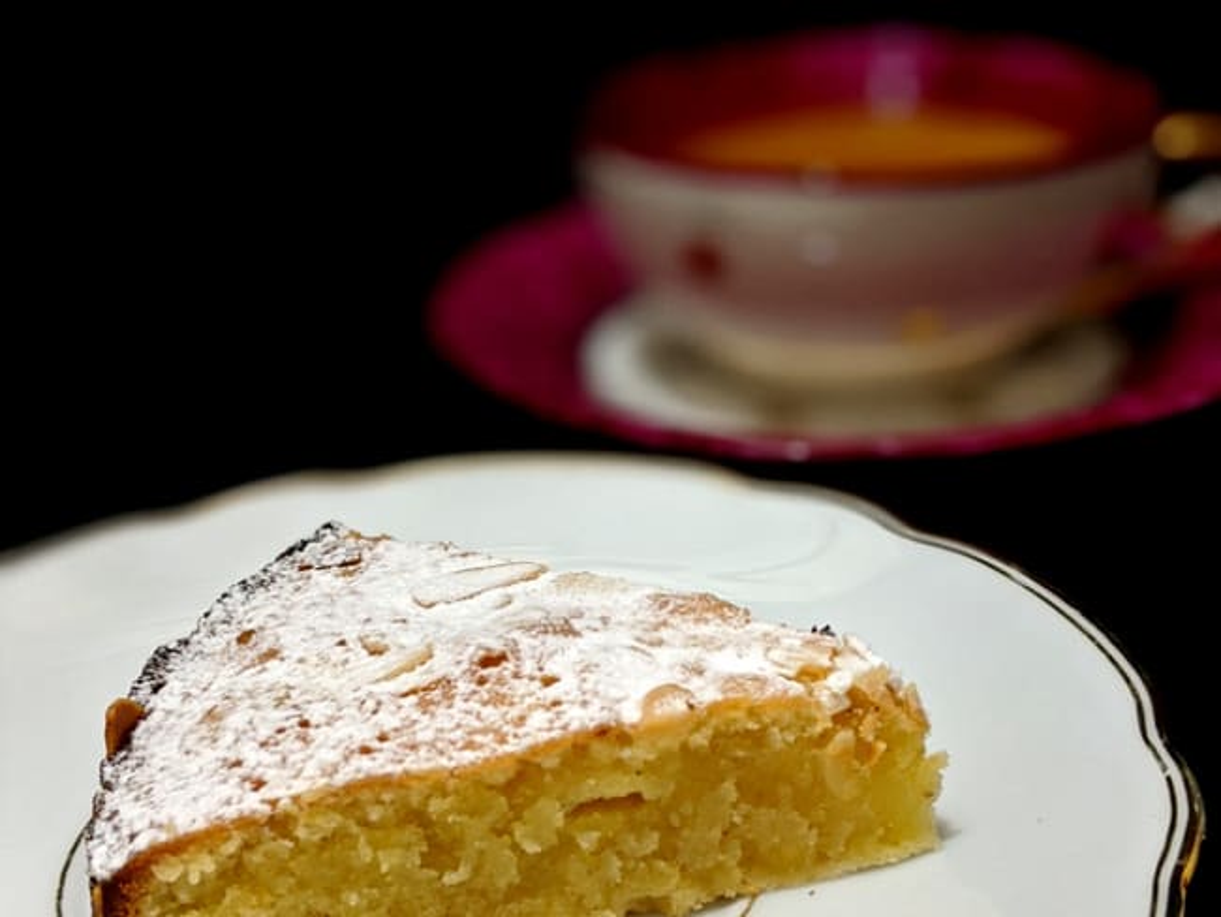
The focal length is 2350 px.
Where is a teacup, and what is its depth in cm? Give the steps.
Location: (868, 198)
Edges: (598, 209), (1156, 175)
Size in the image = sqrt((1156 - 598)**2 + (209 - 175)**2) = 559 px
True size ~ 9.3 cm
Distance = focal length * true size / size in the image = 2350 * 9.3 / 559 = 39.1 cm
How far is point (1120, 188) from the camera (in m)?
0.38
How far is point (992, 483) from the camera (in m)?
0.35
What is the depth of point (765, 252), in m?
0.38
